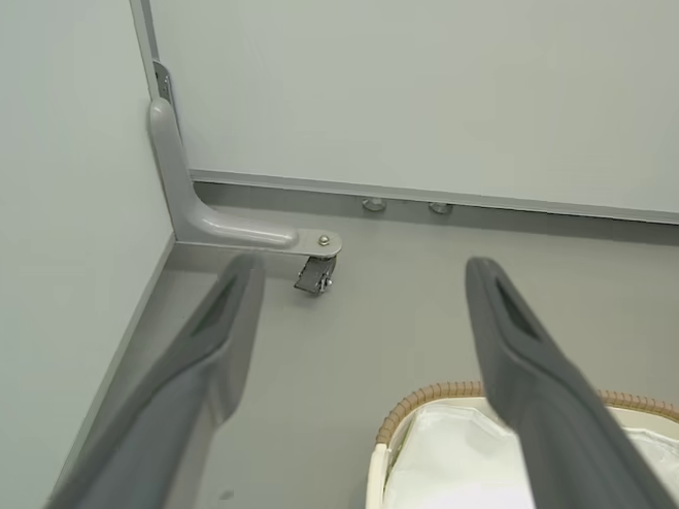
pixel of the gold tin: not found
